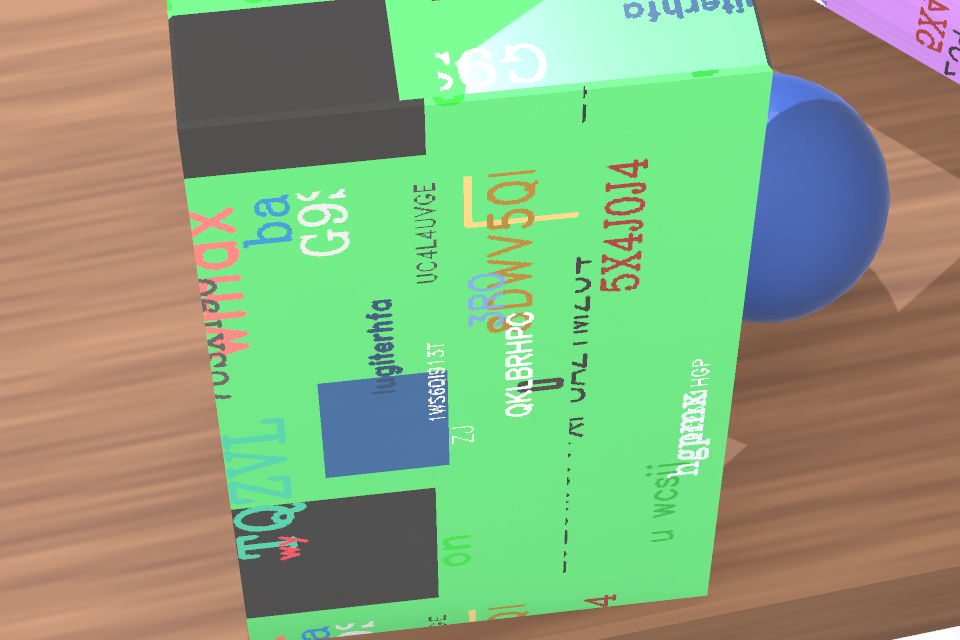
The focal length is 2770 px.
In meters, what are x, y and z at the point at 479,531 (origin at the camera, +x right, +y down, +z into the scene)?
(0.000, 0.040, 0.526)

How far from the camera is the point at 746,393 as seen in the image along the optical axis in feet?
1.925

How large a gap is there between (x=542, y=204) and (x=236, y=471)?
0.288 feet

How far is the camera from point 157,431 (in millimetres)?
581

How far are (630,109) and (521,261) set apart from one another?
40mm

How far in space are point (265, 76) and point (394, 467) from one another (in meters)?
0.103

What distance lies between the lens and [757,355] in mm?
593

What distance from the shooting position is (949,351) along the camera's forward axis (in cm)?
59.3

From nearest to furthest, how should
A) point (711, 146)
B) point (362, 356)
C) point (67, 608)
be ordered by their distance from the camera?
point (711, 146), point (362, 356), point (67, 608)

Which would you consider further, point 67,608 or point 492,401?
point 67,608

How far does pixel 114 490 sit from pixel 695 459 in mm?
130

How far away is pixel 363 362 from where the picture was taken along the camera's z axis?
1.563ft

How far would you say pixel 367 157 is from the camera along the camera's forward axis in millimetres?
432

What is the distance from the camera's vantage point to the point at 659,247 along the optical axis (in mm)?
460

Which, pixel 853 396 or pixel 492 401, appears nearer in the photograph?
pixel 492 401

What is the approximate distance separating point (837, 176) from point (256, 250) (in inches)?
6.23

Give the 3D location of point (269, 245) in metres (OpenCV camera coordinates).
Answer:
(-0.034, -0.012, 0.447)

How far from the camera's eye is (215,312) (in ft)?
1.507

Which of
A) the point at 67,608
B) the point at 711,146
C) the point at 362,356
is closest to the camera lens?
the point at 711,146

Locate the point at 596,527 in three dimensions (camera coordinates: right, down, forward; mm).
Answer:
(22, 40, 530)

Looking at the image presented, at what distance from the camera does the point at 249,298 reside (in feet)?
1.501

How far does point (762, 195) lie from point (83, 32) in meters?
0.180
